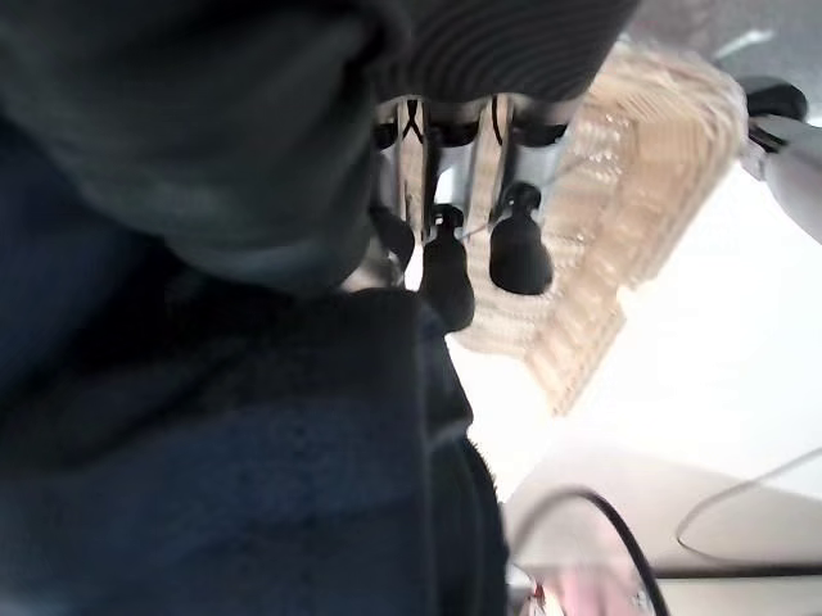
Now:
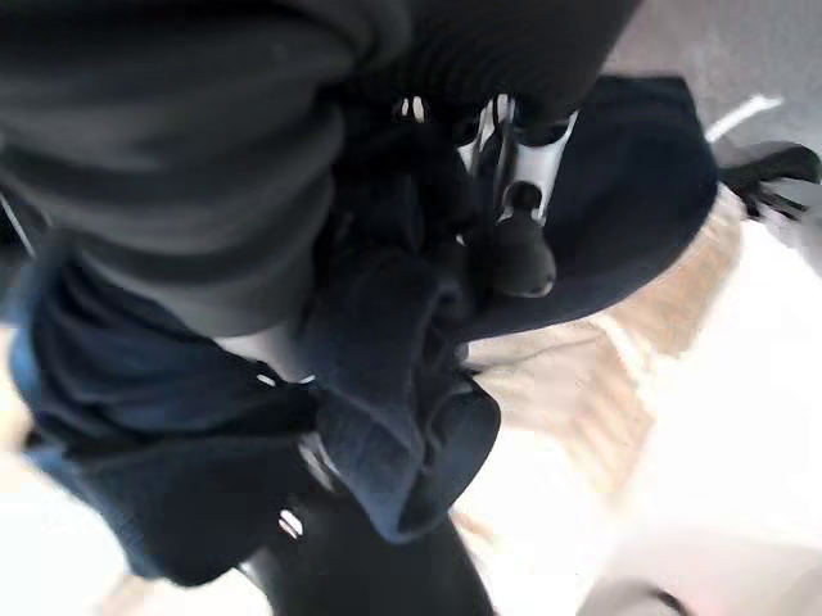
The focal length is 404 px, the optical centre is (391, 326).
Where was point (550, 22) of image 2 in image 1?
on the gripper
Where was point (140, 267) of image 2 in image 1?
on the gripper
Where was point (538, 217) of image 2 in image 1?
on the gripper
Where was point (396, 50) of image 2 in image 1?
on the gripper
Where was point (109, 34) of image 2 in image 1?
on the gripper
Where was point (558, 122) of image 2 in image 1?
on the gripper
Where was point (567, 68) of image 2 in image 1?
on the gripper
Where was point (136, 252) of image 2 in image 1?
on the gripper
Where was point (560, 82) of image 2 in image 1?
on the gripper
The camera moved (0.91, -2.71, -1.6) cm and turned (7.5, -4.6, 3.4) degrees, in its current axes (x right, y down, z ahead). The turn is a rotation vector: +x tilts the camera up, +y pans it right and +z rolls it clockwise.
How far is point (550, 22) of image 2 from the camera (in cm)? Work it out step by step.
Match in image 1: it moves with the camera, so can't triangulate
Estimated depth ≈ 6.1 cm
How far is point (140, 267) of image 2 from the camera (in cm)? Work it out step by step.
Match in image 1: it moves with the camera, so can't triangulate
Estimated depth ≈ 6.2 cm
